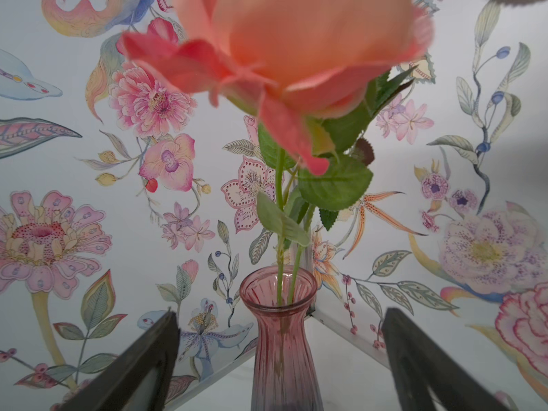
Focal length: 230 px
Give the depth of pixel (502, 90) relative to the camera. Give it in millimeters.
267mm
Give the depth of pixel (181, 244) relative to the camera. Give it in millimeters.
426mm
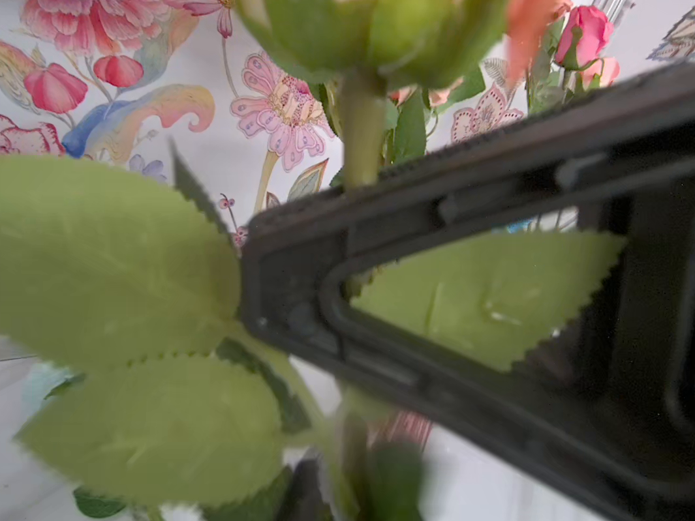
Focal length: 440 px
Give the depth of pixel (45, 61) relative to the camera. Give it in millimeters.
356mm
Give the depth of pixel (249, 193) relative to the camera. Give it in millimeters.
532mm
